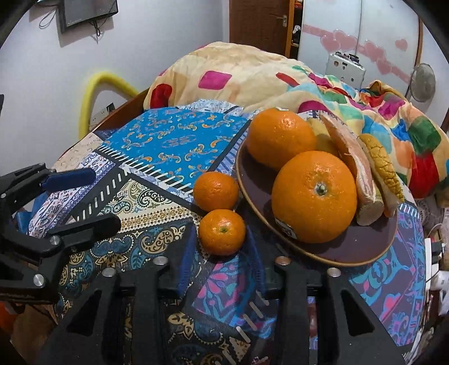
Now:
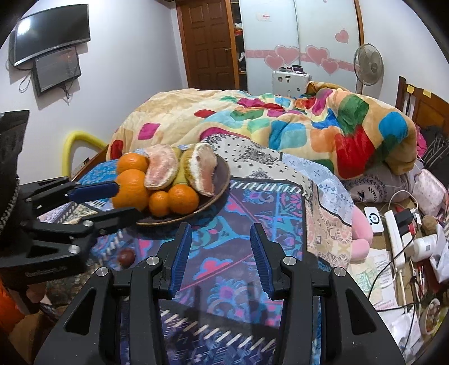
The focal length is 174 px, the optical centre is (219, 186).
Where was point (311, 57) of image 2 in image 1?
[368, 52]
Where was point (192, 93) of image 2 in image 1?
[256, 51]
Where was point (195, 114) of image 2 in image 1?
[277, 76]
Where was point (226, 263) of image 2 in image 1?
[397, 298]
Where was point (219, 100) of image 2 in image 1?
[291, 68]
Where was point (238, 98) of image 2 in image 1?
[308, 72]
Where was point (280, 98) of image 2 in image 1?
[345, 85]
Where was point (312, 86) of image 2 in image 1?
[378, 85]
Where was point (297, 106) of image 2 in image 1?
[361, 99]
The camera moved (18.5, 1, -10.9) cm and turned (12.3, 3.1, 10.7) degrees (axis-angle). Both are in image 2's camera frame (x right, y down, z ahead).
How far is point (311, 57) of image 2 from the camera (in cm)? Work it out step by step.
Match in image 1: (368, 52)
Lens distortion: too large to triangulate
Depth by eye ~ 127.9 cm
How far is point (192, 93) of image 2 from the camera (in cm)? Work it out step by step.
Match in image 1: (256, 51)
Lens distortion: too large to triangulate
Depth by eye ~ 89.0 cm
